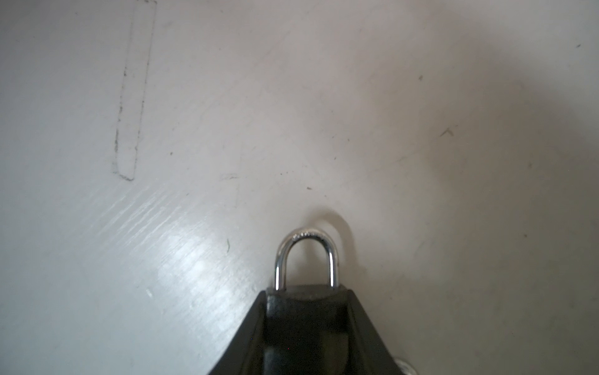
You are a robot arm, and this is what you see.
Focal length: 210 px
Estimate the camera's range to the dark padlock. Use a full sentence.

The picture puts the dark padlock at a depth of 76 millimeters.

